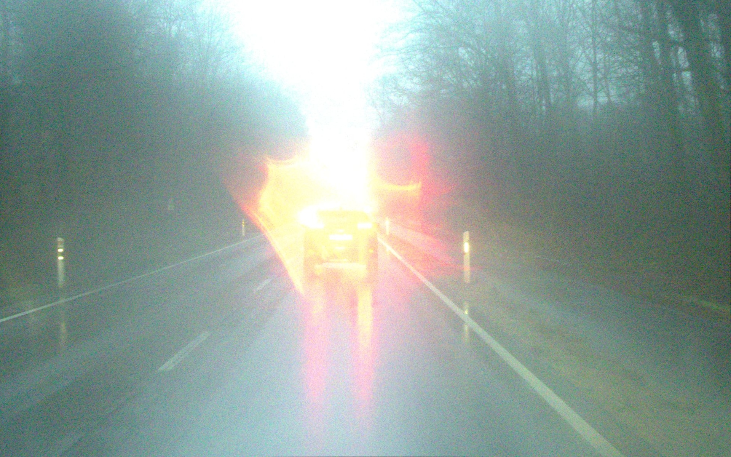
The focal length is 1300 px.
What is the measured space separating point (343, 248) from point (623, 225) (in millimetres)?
14872

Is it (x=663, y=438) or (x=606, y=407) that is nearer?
(x=663, y=438)

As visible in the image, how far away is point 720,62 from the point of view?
1356 inches

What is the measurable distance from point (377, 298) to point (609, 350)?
604 inches

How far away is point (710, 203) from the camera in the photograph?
35275 mm

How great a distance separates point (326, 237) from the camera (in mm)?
29466

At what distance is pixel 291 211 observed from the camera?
96.7ft

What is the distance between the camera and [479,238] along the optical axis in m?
26.9

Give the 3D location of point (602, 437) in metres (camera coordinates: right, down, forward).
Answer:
(1.61, 1.43, 8.80)

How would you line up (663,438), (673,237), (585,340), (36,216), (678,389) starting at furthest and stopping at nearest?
1. (36,216)
2. (673,237)
3. (585,340)
4. (678,389)
5. (663,438)

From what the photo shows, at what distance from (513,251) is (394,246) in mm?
3572

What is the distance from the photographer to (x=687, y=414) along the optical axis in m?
10.3

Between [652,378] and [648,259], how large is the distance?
82.0 ft

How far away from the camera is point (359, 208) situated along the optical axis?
2961cm

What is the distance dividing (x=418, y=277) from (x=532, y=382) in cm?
1783

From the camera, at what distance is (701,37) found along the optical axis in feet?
113

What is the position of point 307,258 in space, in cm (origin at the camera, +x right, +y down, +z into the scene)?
(-125, 79, 2950)

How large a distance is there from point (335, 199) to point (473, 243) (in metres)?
3.98

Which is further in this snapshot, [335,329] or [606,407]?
[335,329]

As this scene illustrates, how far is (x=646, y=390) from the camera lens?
1176 centimetres

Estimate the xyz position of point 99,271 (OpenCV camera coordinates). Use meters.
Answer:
(-5.43, 0.97, 26.92)

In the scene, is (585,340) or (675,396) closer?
(675,396)

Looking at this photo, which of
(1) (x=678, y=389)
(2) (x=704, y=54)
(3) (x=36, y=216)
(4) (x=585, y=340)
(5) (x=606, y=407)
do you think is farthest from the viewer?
(3) (x=36, y=216)
